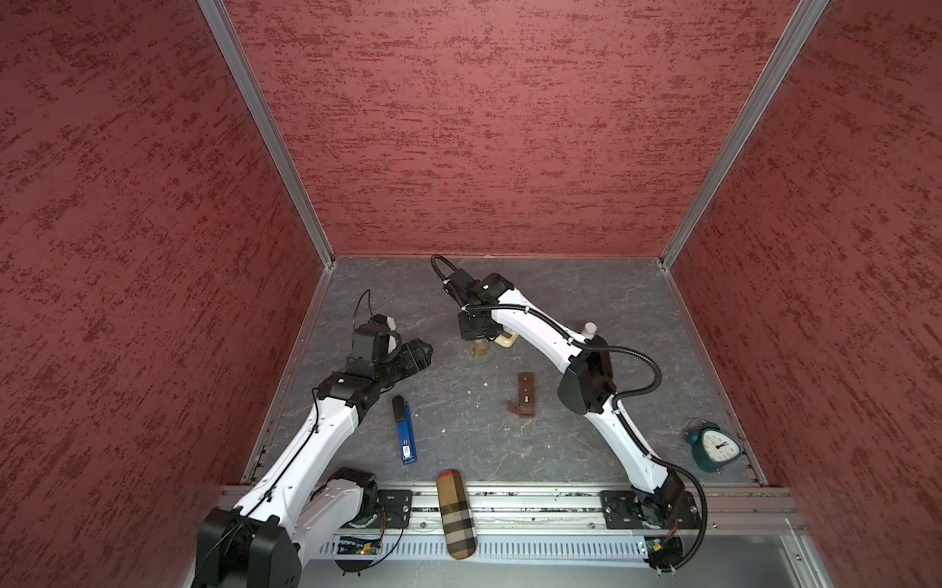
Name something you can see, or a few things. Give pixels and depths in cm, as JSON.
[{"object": "brown weekly pill organizer", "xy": [525, 406], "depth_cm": 89.2}, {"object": "plaid glasses case", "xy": [457, 512], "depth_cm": 72.7}]
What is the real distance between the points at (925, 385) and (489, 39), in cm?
97.2
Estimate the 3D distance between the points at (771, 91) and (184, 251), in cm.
130.0
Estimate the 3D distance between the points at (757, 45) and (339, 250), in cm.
127.4
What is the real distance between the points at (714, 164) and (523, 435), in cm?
88.9
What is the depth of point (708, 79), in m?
0.82
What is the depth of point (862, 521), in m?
0.63
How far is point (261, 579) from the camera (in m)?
0.39
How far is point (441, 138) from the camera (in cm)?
93.0
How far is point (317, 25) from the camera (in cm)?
74.7
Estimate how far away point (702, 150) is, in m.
0.96
